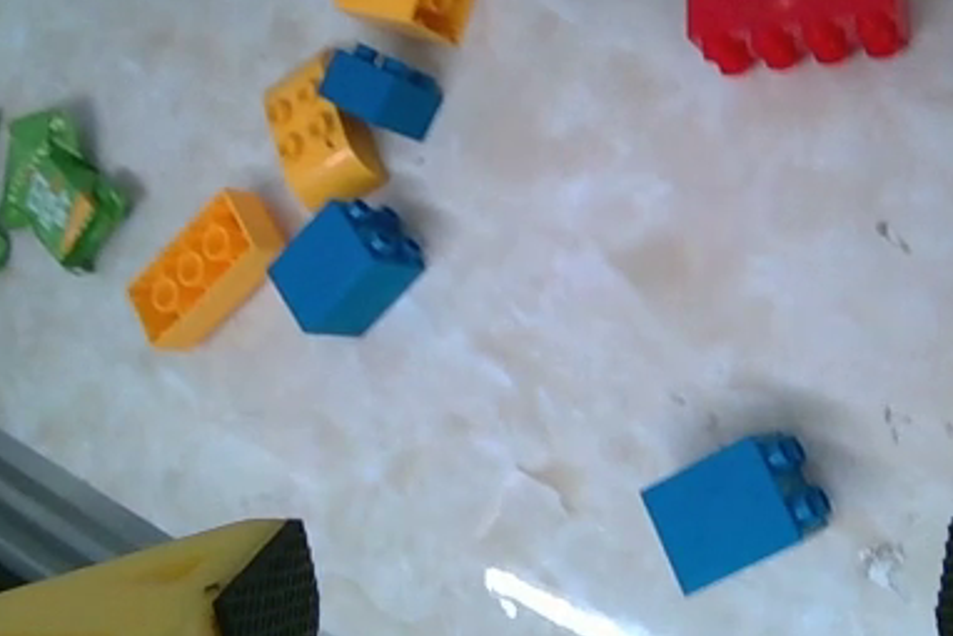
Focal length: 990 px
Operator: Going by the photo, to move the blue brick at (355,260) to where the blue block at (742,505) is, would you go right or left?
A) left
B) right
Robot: B
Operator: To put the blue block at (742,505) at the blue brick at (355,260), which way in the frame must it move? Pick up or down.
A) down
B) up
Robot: B
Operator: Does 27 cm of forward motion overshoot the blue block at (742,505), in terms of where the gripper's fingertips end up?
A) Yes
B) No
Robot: A
